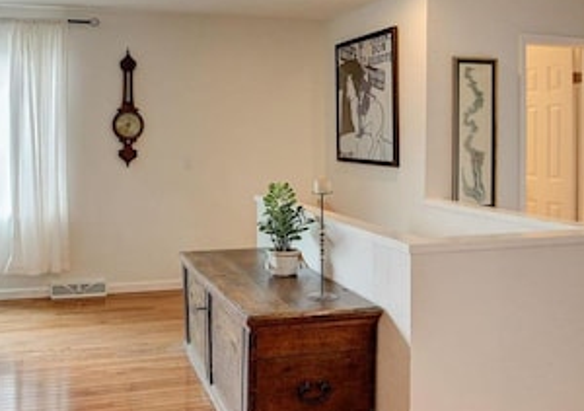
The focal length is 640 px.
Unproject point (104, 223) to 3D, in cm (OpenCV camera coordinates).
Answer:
(-161, 14, 537)

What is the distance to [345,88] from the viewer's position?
5.38m

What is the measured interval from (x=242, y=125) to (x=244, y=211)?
77 cm

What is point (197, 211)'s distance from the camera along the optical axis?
5647mm

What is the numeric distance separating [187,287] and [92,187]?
186cm

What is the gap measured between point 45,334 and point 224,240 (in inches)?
72.5

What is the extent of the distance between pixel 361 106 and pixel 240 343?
2.81 meters

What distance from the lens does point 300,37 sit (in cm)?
581

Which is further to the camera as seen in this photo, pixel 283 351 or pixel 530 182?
pixel 530 182

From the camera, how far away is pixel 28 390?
3399 mm

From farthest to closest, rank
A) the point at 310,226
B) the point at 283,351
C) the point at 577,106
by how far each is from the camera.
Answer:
the point at 577,106
the point at 310,226
the point at 283,351

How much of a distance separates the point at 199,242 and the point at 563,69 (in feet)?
10.8

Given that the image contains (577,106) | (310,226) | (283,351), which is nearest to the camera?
(283,351)

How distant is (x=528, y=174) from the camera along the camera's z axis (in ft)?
17.6

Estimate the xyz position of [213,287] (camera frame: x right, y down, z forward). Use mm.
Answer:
(-392, 391, 3153)

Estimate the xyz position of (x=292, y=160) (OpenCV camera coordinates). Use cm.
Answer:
(0, -43, 592)

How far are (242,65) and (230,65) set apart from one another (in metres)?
0.11

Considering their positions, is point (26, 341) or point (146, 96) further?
point (146, 96)

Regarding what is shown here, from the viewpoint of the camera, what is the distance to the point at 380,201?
4.98 metres

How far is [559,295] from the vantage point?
9.50 feet

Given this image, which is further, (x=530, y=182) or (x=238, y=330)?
(x=530, y=182)

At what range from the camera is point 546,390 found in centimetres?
293

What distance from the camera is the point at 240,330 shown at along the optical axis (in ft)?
9.19
